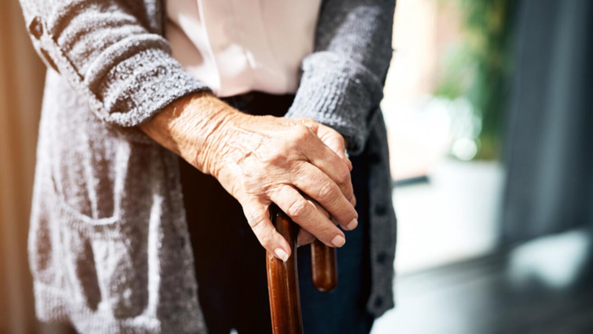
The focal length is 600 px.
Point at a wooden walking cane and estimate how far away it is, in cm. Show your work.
Position in the image: (289, 276)
Endpoints: (288, 333), (298, 226)
Size in pixels = sqrt((298 - 288)^2 + (333 - 226)^2) = 107 px
Actual size ≈ 8.0 cm
Depth = focal length * actual size / size in pixels = 600 * 8.0 / 107 = 44.9 cm
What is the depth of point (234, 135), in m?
0.487
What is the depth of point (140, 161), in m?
0.570
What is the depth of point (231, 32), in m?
0.556
